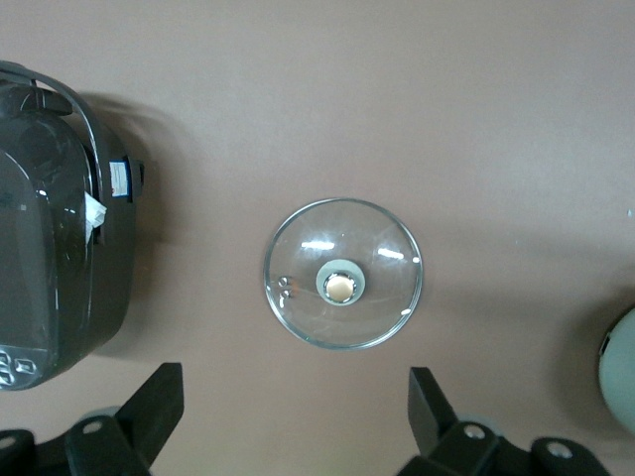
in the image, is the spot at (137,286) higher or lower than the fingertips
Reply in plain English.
The spot at (137,286) is higher in the image.
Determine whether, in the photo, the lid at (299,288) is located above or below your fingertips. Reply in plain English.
The lid at (299,288) appears above the fingertips in the photo.
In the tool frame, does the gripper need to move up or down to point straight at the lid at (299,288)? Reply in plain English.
For pointing at the lid at (299,288), the required vertical shift in the tool frame is down.
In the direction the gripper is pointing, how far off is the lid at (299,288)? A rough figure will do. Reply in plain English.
In the pointing direction, the distance still to close between the jaws and the lid at (299,288) is 0.43 m.
